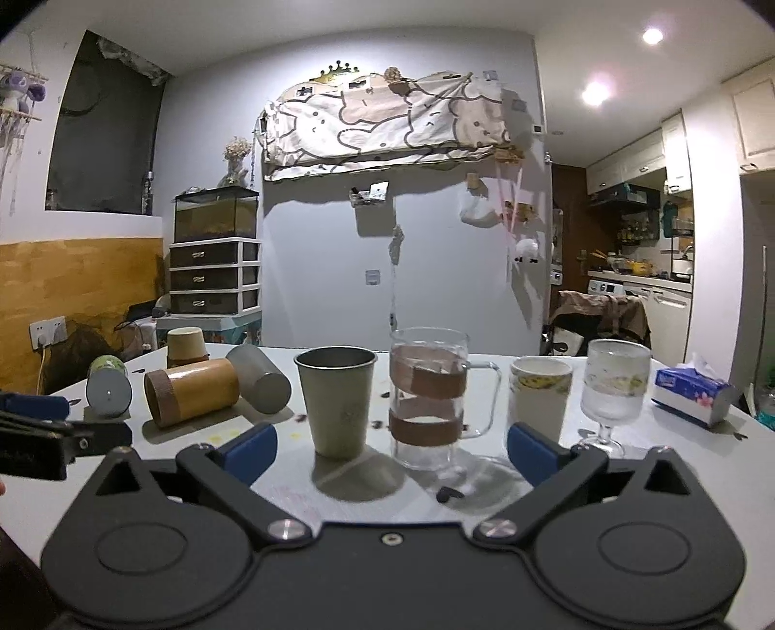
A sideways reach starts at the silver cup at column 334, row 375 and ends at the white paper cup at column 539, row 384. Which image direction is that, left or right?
Right.
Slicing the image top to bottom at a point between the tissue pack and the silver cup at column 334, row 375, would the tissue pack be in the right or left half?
Right.
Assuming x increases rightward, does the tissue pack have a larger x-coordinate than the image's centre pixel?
Yes.
